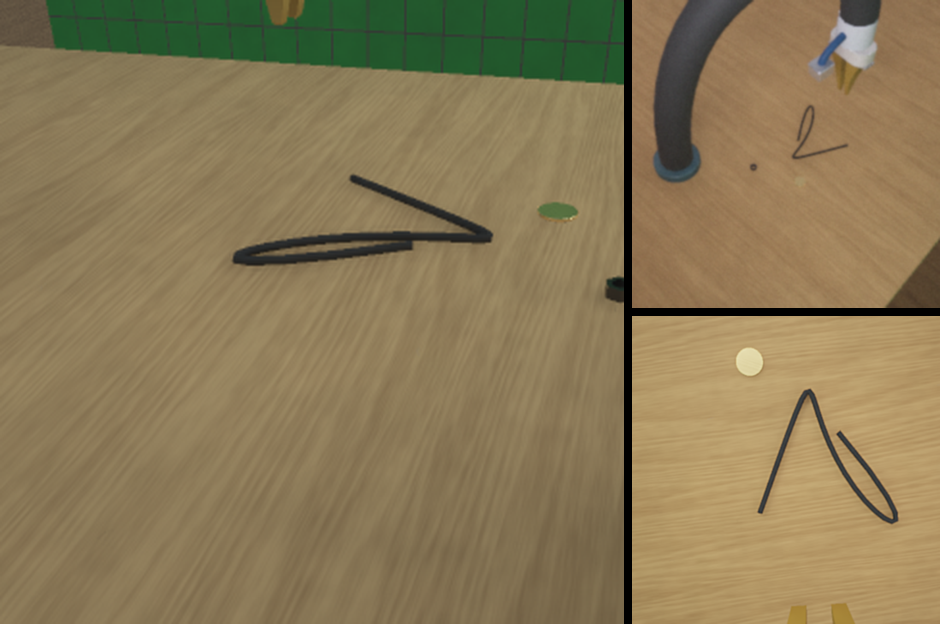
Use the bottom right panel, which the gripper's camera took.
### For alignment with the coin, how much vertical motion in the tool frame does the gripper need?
Up by 143 mm.

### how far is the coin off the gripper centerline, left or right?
Left by 54 mm.

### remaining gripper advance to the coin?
112 mm.

